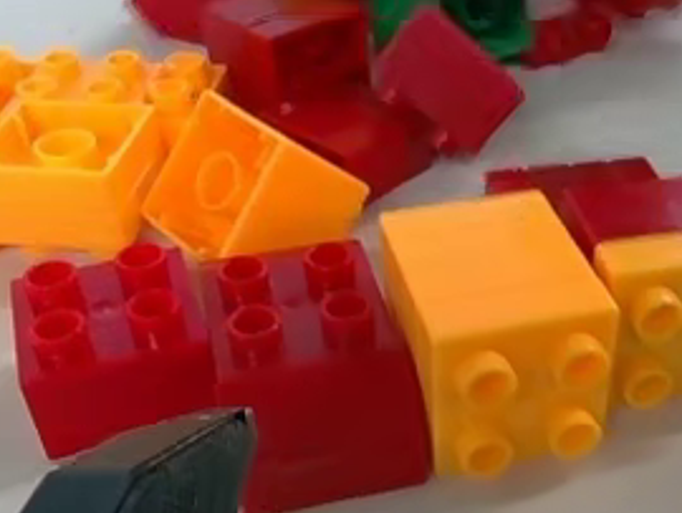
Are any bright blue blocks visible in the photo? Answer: No, there are no bright blue blocks visible.
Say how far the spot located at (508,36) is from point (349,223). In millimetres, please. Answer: About 89mm.
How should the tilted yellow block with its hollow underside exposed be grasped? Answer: Gently, by its opposite outer walls.
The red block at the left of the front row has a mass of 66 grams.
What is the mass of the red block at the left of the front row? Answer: The mass of that red block is 66 grams.
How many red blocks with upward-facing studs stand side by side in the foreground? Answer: There are two such red blocks in the foreground.
